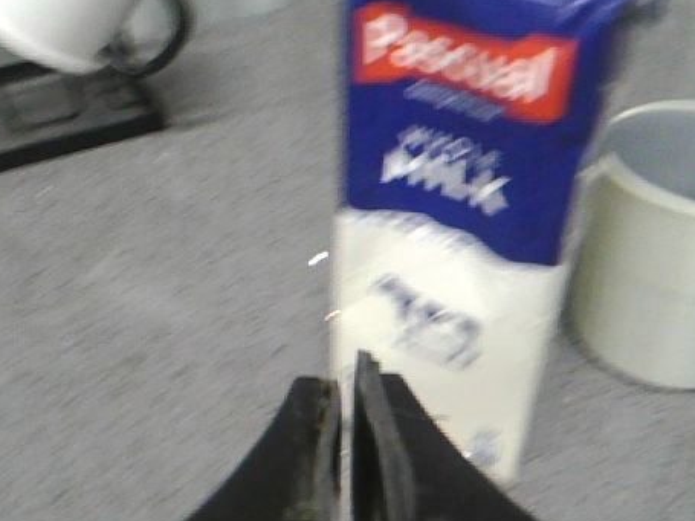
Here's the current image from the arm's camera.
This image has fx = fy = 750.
The range from the camera to the milk located at (472,179) is 8.1 inches.
A string stretched from the surface at (431,127) to the surface at (164,448) would measure 7.1 inches.
Of the pair the surface at (384,228) and the surface at (202,242), the one farther out is the surface at (202,242).
The photo places the surface at (144,398) at a depth of 12.7 inches.
Straight-line distance, the surface at (384,228) to the milk located at (472,179): 1.3 inches.
Seen from the camera, the surface at (164,448) lies further off than the surface at (349,177) by about 3.3 inches.
Looking through the camera, the surface at (538,471) is about 11.5 inches away.
